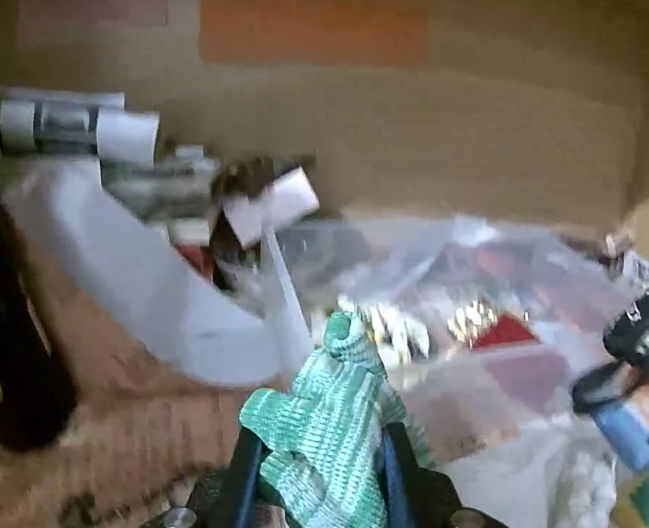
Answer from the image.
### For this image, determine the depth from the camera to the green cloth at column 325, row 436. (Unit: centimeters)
10.1 centimeters

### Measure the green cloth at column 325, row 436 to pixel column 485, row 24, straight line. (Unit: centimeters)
42.5 centimeters

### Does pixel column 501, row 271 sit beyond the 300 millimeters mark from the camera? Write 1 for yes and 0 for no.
1

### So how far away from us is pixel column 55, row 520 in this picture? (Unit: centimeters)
17.2 centimeters

